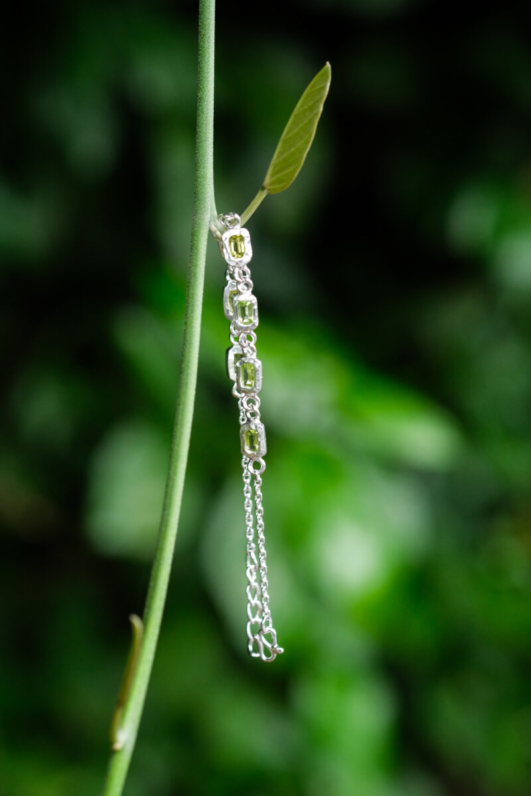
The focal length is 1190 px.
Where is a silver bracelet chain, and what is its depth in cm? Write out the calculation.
Location: (247, 430)
Edges: (235, 213), (263, 659)
Apparent size = √((263 - 235)² + (659 - 213)²) = 447 px
Physical size ≈ 9.3 cm
Depth = focal length × physical size / apparent size = 1190 × 9.3 / 447 = 24.8 cm
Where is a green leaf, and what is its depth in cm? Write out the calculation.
Location: (294, 140)
Edges: (243, 223), (328, 64)
Apparent size = √((328 - 243)² + (223 - 64)²) = 180 px
Physical size ≈ 3.7 cm
Depth = focal length × physical size / apparent size = 1190 × 3.7 / 180 = 24.5 cm
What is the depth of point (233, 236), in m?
0.238
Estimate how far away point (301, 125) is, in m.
0.240
